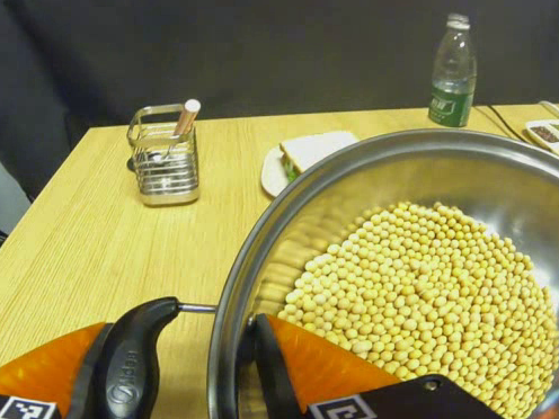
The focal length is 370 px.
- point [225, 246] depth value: 321 mm
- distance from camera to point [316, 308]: 178 mm
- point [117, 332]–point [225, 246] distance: 213 mm
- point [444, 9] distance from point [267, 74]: 348 mm
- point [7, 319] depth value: 224 mm
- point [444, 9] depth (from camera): 478 mm
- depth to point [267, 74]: 579 mm
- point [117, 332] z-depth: 109 mm
